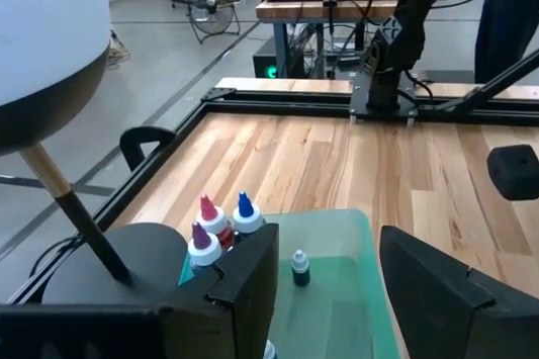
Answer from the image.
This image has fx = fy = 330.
Along the direction of approach, how far does the translucent green tray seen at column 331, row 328 lie ahead of the tips in m?
Answer:
0.162 m
The translucent green tray - up or down from the tool axis in the wrist image?
Answer:
down
